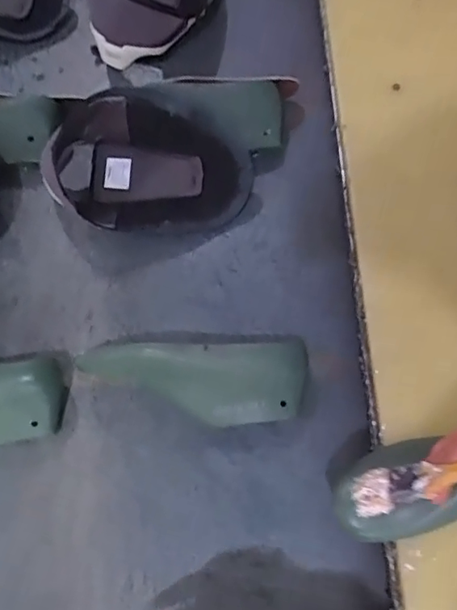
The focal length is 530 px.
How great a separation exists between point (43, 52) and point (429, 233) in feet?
1.967

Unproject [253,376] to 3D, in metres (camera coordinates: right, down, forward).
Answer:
(0.027, 0.077, 0.556)

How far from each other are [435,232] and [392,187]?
74 mm

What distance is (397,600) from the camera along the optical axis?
1.500 feet

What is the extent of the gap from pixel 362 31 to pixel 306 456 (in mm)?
547

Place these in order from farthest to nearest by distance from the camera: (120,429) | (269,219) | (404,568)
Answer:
(269,219) > (120,429) > (404,568)

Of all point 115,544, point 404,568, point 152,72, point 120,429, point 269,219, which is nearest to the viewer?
point 404,568

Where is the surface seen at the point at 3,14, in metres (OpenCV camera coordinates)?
(-0.320, -0.410, 0.833)

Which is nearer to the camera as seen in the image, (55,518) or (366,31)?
(55,518)

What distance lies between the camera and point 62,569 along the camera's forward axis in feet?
1.730

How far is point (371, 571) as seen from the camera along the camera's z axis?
0.500m

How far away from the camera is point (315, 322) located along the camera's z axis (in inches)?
24.54

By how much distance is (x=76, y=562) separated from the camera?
1.734 feet

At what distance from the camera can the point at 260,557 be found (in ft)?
1.708

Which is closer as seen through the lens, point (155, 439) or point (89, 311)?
point (155, 439)

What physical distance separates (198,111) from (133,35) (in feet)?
0.483

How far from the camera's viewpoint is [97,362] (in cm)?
54.8

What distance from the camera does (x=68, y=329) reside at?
25.14 inches

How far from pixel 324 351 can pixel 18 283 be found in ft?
1.245

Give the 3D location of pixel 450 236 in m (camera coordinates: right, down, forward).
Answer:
(0.258, -0.077, 0.622)

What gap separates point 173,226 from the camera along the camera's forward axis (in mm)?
665

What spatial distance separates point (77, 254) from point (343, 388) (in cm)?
36.3
